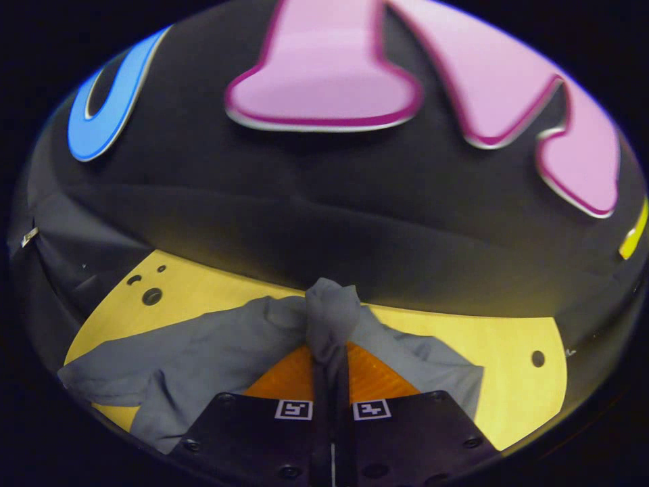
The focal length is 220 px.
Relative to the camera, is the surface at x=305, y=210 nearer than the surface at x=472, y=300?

Yes

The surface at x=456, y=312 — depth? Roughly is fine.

Maybe 33 centimeters.

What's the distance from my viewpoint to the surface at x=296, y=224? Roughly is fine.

21 centimeters or so.

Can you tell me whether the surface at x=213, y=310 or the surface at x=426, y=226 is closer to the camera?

The nearer one is the surface at x=426, y=226.

